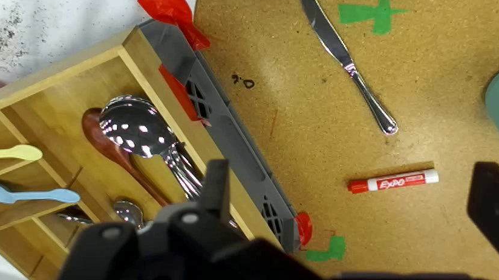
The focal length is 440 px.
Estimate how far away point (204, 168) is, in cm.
44.7
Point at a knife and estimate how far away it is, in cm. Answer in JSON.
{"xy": [350, 69], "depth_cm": 54.6}
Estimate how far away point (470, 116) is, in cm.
57.7
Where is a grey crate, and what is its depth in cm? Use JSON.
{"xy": [239, 150], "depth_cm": 59.7}
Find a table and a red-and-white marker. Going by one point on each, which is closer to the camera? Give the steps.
Table: pixel (438, 30), depth ≈ 51.4 cm
Red-and-white marker: pixel (394, 181), depth ≈ 63.2 cm
Compare the depths: 51.4 < 63.2
Answer: table
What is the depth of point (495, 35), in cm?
51.2
